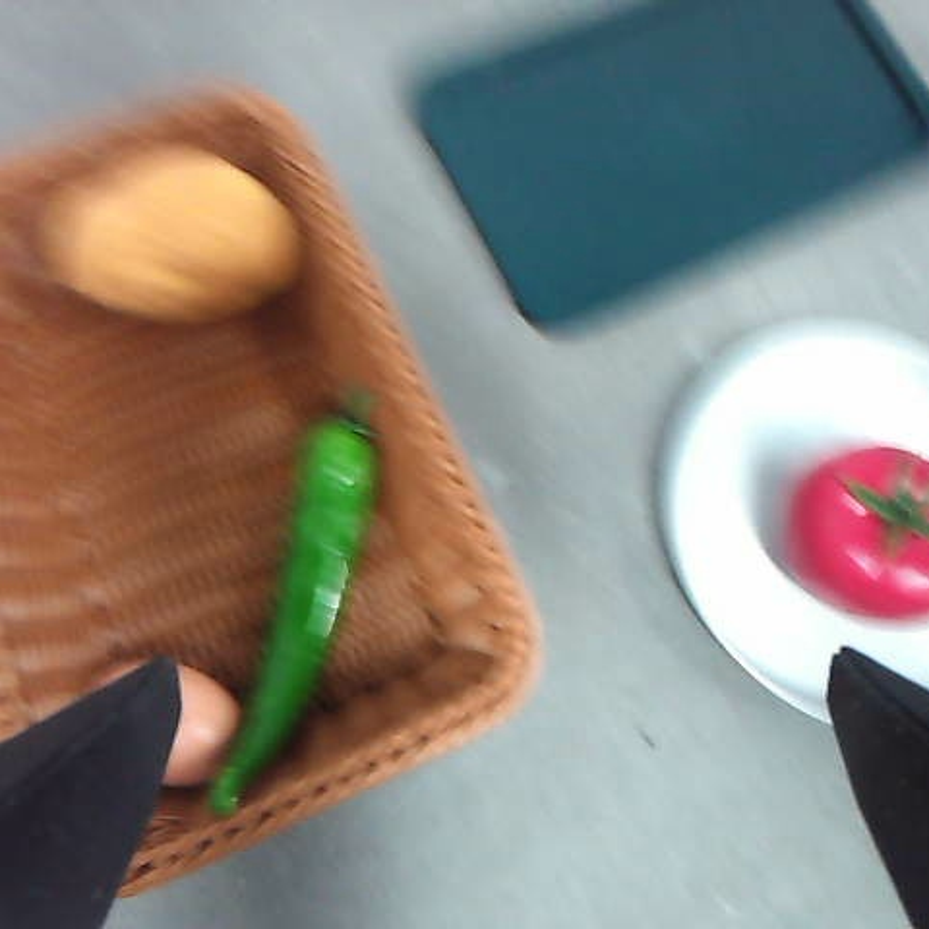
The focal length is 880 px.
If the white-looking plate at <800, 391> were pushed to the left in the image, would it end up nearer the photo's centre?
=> Yes
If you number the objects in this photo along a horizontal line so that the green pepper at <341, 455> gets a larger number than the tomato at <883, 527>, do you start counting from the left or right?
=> Right
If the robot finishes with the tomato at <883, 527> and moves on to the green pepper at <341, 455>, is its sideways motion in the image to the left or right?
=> Left
